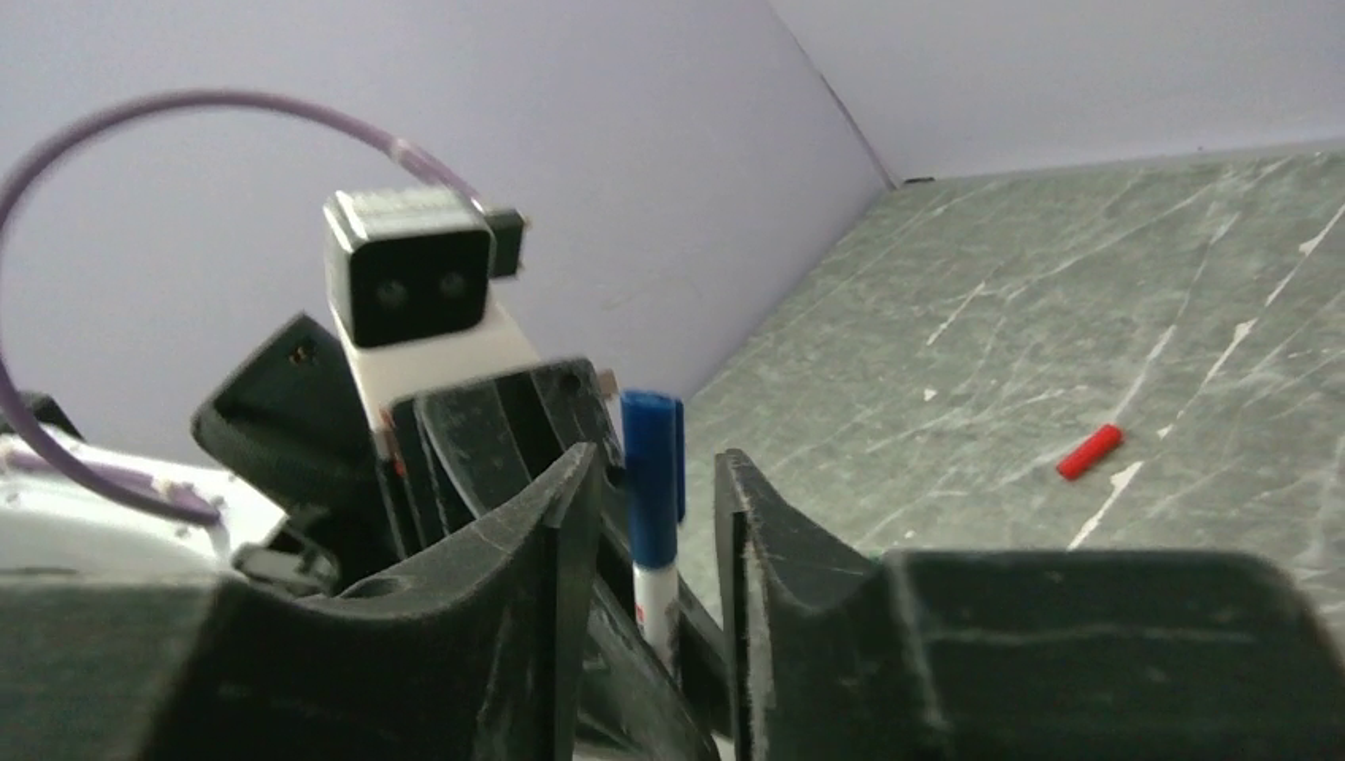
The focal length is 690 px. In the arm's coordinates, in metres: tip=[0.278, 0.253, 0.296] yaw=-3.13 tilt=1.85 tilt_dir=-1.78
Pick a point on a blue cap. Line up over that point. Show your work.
Blue cap: at (651, 476)
Where the gripper would land: (658, 463)
Offset right in the image ≈ -0.003 m
Offset up in the image ≈ -0.002 m
Image right, in the arm's axes = (cos(yaw), sin(yaw)) = (cos(-3.13), sin(-3.13)) = (-1.000, -0.012)
Image up, in the arm's axes = (-sin(yaw), cos(yaw)) = (0.012, -1.000)
Move = offset right × image right + offset up × image up = -0.003 × (-1.000, -0.012) + (-0.002) × (0.012, -1.000) = (0.003, 0.002) m
Goal = tip + move = (0.278, 0.253) + (0.003, 0.002) = (0.281, 0.255) m
Distance to move = √(0.003² + 0.002²) = 0.004 m
Lined up before moving (within 0.02 m)? 0.004 < 0.02, so yes
